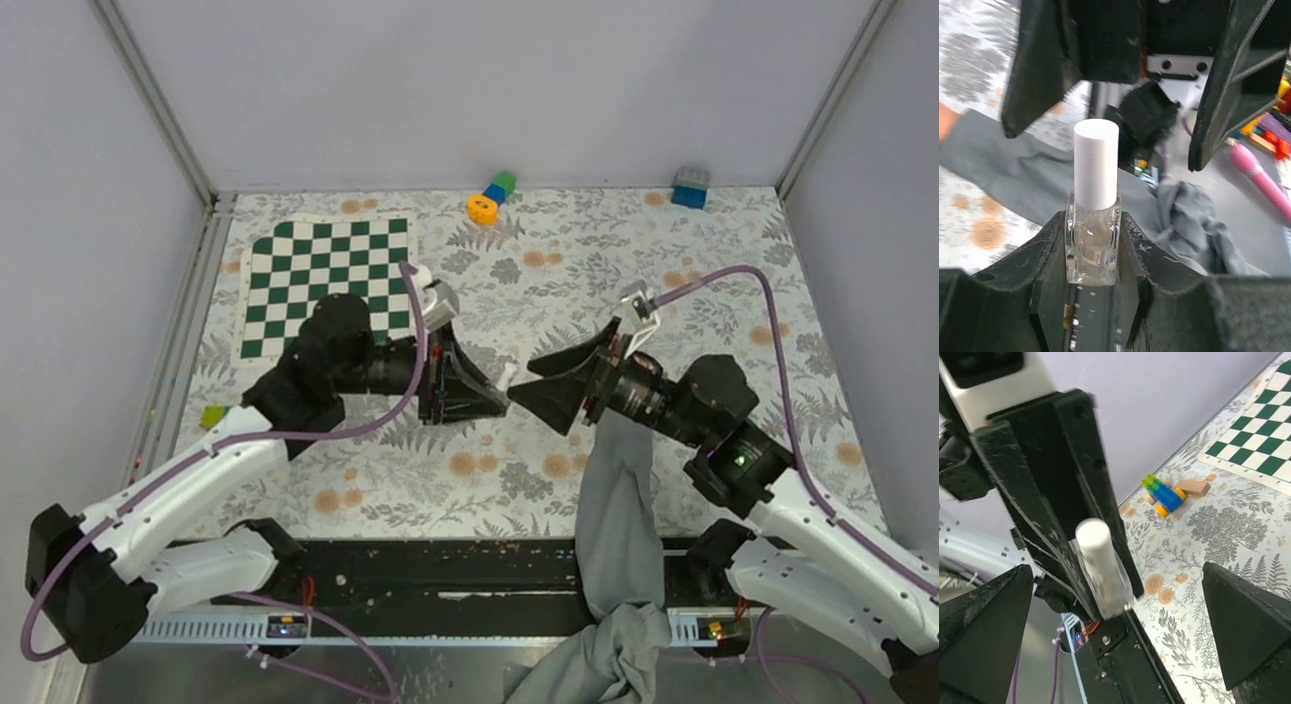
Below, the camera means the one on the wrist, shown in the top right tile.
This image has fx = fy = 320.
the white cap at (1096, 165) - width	15 millimetres.
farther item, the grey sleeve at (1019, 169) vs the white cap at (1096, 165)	The grey sleeve.
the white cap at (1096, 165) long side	32 millimetres.
